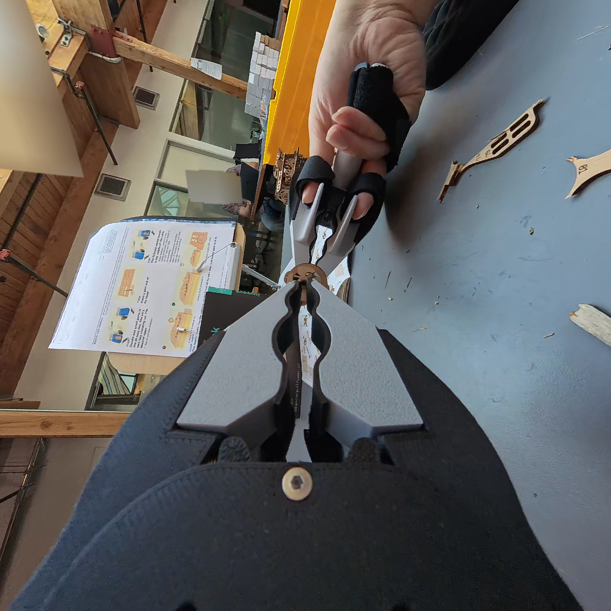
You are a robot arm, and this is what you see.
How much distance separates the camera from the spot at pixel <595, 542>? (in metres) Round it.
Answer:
Maybe 0.09 metres.
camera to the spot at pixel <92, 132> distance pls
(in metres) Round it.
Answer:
4.26 metres.
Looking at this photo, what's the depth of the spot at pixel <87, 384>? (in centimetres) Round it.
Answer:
Its depth is about 333 centimetres.
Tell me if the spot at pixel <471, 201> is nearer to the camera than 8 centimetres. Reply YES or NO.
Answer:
NO
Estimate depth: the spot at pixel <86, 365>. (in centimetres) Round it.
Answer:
339 centimetres.
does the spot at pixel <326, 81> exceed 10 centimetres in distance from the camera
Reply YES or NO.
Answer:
YES
